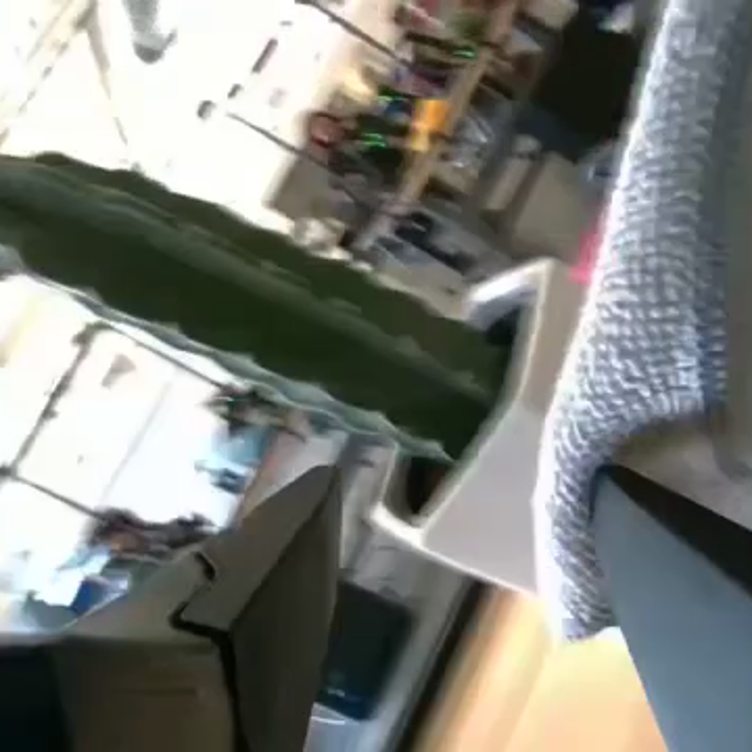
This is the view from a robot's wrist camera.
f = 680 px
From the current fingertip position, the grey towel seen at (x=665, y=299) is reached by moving 2.0 cm to the right, 3.7 cm up and 1.5 cm back.
